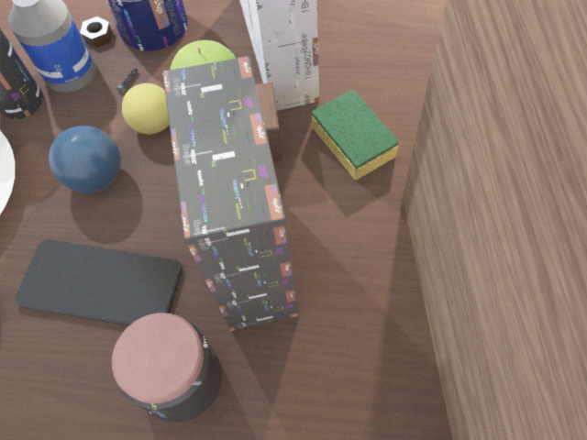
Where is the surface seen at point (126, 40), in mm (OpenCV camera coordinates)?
(-209, -224, 755)

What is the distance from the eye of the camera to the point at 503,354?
1.189 ft

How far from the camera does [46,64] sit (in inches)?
27.44

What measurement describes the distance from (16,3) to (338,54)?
363 mm

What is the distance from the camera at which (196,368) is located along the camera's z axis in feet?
1.575

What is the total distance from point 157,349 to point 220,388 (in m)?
0.102

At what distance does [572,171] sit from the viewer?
0.246 metres

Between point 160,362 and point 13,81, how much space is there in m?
0.385

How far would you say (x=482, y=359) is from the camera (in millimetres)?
409

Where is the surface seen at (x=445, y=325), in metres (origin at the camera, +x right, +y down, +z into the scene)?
(0.133, 0.093, 0.511)

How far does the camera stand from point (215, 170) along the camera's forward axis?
0.425 m

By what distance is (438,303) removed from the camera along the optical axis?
52.6cm

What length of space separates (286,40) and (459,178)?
280 mm

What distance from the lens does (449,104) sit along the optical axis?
0.421m

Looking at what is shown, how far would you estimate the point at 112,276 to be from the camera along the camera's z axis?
0.614 metres

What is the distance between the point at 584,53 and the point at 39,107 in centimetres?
65.2

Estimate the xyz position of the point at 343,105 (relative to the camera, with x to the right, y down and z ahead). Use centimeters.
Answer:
(5.7, -13.0, 67.1)
